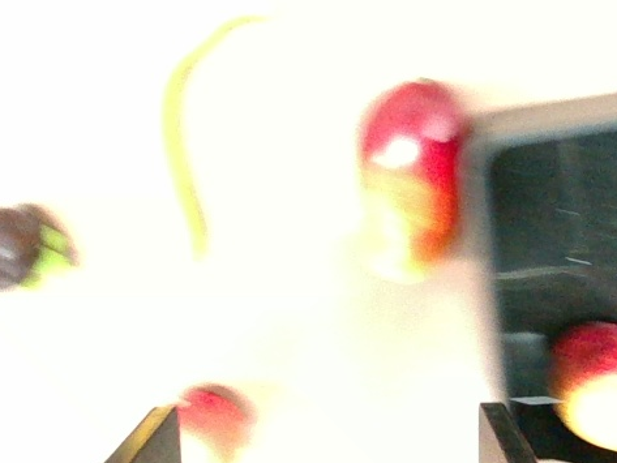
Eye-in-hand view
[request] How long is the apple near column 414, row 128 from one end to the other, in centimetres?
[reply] 11.5
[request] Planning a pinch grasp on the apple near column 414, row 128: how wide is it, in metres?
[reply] 0.052
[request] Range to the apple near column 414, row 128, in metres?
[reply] 0.259
